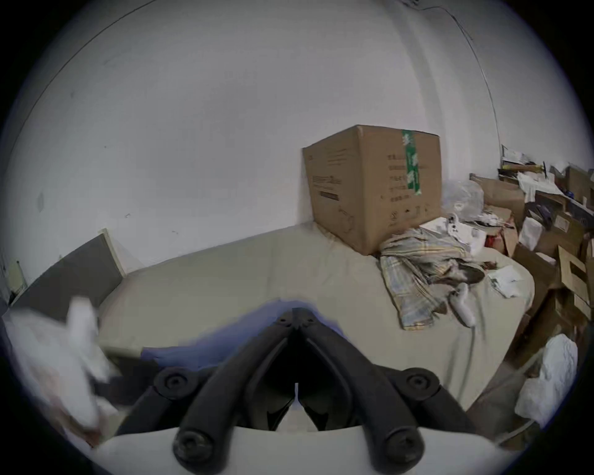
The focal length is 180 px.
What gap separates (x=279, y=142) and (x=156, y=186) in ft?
2.700

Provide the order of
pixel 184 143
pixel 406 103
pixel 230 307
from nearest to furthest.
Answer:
pixel 230 307
pixel 184 143
pixel 406 103

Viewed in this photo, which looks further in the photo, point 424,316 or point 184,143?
point 184,143

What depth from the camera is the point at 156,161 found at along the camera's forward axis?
78.3 cm

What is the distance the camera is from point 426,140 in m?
0.572

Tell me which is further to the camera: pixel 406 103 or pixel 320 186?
pixel 406 103

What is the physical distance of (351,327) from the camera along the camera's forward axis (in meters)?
0.374

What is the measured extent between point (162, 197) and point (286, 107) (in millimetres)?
954

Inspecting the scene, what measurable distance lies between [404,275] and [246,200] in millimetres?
927

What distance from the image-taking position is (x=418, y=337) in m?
0.291

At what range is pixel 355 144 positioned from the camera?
21.03 inches

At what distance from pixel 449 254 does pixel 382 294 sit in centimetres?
24.7

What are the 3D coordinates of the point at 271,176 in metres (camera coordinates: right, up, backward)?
(-0.157, 0.381, -1.036)

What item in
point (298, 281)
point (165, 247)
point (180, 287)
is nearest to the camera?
point (298, 281)

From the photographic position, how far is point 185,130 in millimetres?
781

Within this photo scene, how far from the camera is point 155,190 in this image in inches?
33.06

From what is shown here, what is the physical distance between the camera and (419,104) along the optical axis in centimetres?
109.4

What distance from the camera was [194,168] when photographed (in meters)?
0.881

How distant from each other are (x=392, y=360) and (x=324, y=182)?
813 mm

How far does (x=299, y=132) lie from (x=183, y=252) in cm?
108.0

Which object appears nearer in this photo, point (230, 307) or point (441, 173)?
point (230, 307)

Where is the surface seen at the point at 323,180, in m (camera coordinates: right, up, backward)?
(0.139, 0.298, -0.875)

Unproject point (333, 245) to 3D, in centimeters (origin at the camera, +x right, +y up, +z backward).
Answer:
(16.6, -3.6, -79.6)
